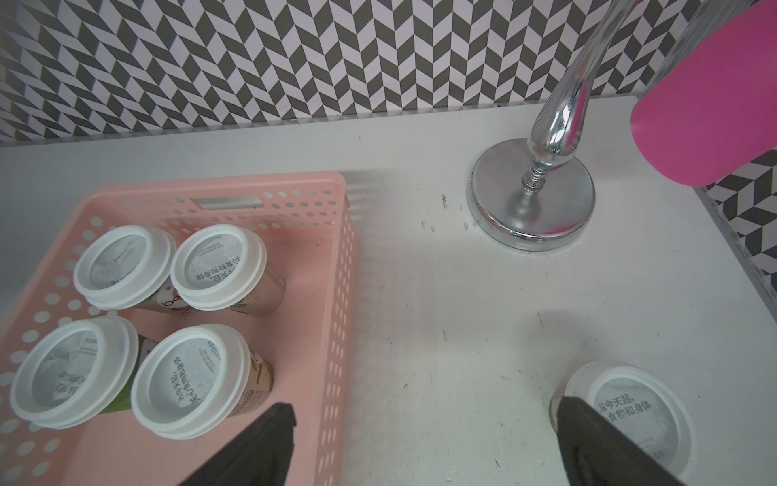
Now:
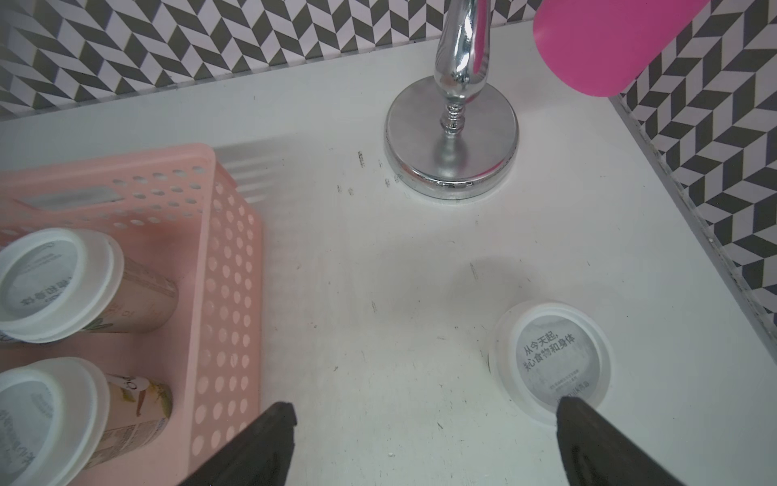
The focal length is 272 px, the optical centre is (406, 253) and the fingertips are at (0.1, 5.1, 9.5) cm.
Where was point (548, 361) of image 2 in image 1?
[621, 423]
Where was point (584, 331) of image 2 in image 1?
[662, 401]
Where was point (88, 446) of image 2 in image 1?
[234, 399]
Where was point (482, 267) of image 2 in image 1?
[549, 318]
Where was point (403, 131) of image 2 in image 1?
[486, 184]
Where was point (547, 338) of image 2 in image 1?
[623, 400]
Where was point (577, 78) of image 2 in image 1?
[671, 169]
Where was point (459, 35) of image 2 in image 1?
[557, 115]
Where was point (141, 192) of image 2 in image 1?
[278, 203]
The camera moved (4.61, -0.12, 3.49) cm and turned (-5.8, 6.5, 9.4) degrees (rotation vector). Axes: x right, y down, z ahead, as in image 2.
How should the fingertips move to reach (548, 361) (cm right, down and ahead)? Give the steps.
Same point in image 1: (621, 423)
Lens distortion: small
Corrected for the turn = (621, 423) rotated by (5.8, -6.5, -9.4) degrees = (586, 346)
Shift in x = 586 - 548 = 38 px
Pixels from centre = 586 - 406 = 180 px
Depth = (focal length * move right - pixels from centre * move ahead) / shift = (272 * 4.61 - 180 * 3.49) / 38 = (1253.92 - 628.2) / 38 = 625.72 / 38 = 16.5 cm
Right of the camera ≈ 8.6 cm
Down from the camera ≈ 6.1 cm
From the fingertips = (right, down, depth) - fingertips = (8.6, 6.1, 16.5) - (0.1, 5.1, 9.5) = (8.5, 1.0, 7.0) cm
Would closing now pinch that exact spot? no
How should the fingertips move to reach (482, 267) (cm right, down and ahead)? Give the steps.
Same point in image 1: (549, 318)
Lens distortion: small
Corrected for the turn = (549, 318) rotated by (5.8, -6.5, -9.4) degrees = (516, 267)
Shift in x = 516 - 482 = 34 px
Pixels from centre = 516 - 406 = 110 px
Depth = (focal length * move right - pixels from centre * move ahead) / shift = (272 * 4.61 - 110 * 3.49) / 34 = (1253.92 - 383.9) / 34 = 870.02 / 34 = 25.6 cm
Right of the camera = (x - centre x) * depth / focal length = (482 - 406) * 25.6 / 272 = 7.2 cm
Down from the camera = (y - centre y) * depth / focal length = (267 - 253) * 25.6 / 272 = 1.3 cm
From the fingertips = (right, down, depth) - fingertips = (7.2, 1.3, 25.6) - (0.1, 5.1, 9.5) = (7.1, -3.8, 16.1) cm
Would closing now pinch that exact spot? no
